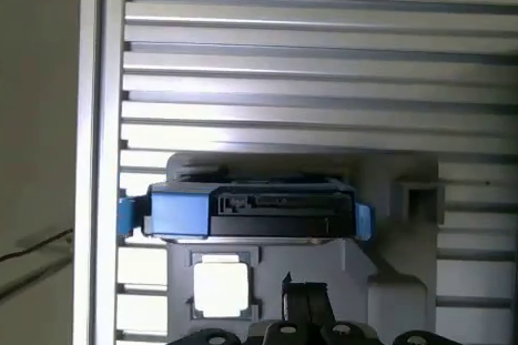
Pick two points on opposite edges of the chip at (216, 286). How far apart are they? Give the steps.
True span ≈ 4.1 cm
Edges: (194, 286), (247, 286)
Span in the image = 247 - 194 = 53 px
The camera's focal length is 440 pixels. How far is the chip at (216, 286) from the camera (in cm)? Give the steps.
Distance = focal length × true span / span in the image = 440 × 4.1 / 53 = 34.0 cm
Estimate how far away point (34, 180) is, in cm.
118.3
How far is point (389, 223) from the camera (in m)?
0.350
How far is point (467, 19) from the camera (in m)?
0.347
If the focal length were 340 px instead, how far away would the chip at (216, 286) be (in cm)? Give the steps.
Distance = focal length × true span / span in the image = 340 × 4.1 / 53 = 26.3 cm
